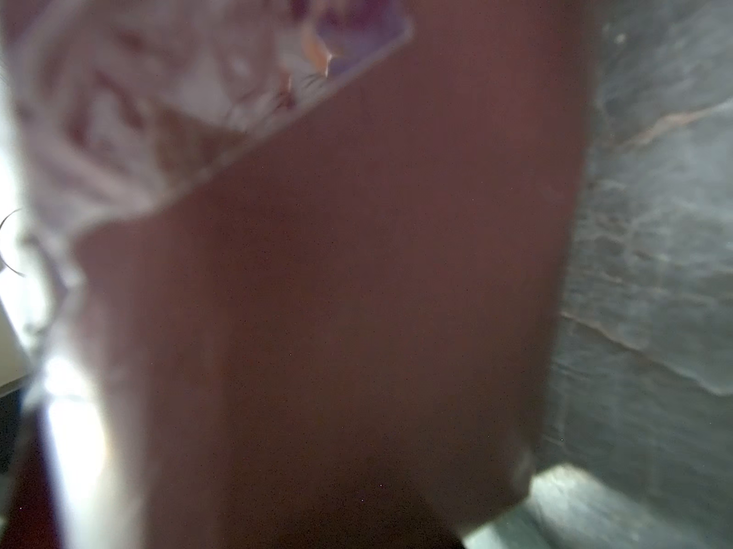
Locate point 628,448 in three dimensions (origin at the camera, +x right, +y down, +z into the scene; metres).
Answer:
(0.052, 0.032, 0.059)

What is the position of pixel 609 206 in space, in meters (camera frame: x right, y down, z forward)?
(0.050, -0.013, 0.061)

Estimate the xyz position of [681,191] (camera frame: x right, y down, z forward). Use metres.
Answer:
(0.056, -0.014, 0.052)

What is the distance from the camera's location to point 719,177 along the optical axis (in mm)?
48

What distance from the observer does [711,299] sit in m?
0.05

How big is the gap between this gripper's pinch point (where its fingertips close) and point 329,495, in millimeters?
41

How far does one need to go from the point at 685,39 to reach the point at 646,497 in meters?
0.08

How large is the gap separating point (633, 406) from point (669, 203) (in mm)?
37

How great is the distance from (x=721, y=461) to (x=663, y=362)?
1.6cm

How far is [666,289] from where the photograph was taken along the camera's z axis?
54 mm

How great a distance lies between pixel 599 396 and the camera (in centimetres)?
6.3

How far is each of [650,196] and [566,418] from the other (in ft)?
0.15

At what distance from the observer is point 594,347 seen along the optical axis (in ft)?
0.21

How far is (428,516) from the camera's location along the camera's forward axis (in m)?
0.07

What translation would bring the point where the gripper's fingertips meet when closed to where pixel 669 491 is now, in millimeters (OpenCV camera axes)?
(51, -13, -41)

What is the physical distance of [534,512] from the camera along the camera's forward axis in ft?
0.24

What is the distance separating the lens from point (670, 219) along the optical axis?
5.3cm

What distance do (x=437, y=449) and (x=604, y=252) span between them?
0.170 ft

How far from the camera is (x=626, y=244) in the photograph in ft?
0.19
